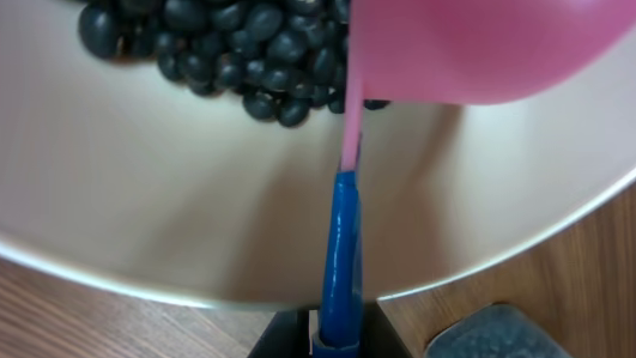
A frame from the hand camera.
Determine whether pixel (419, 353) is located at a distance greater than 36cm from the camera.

no

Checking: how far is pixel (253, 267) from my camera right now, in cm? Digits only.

8.0

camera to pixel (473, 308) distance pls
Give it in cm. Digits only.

27.3

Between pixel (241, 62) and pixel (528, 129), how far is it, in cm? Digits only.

7.3

